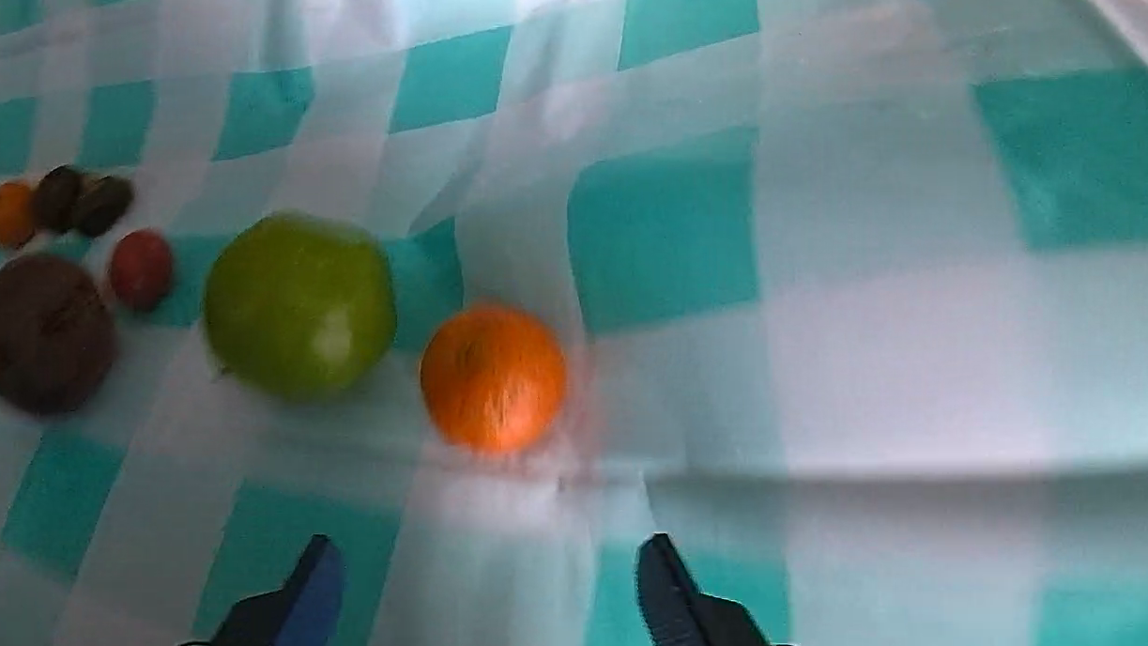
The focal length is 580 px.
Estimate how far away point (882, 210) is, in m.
0.086
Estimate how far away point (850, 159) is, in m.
0.095
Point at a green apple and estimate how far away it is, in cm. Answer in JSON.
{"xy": [298, 318], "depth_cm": 15.2}
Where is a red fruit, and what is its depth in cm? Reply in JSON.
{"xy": [140, 266], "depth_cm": 20.4}
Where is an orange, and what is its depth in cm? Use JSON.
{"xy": [493, 376], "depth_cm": 14.9}
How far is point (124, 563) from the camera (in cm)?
15.9
